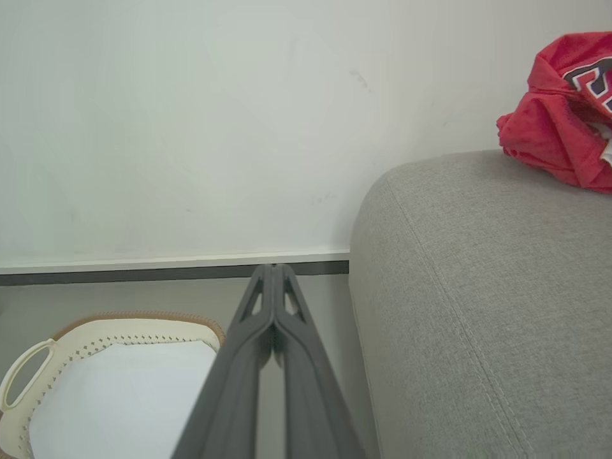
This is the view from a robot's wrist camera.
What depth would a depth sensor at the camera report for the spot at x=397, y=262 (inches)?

About 13.4 inches

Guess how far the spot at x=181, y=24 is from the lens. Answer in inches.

About 19.2 inches

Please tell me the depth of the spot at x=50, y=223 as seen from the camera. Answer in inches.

About 26.6 inches

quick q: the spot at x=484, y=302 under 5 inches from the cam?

No

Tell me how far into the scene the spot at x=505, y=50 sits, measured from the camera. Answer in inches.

About 20.6 inches

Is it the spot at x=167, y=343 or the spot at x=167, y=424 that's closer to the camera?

The spot at x=167, y=424

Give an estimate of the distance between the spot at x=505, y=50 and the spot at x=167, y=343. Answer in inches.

About 28.9 inches

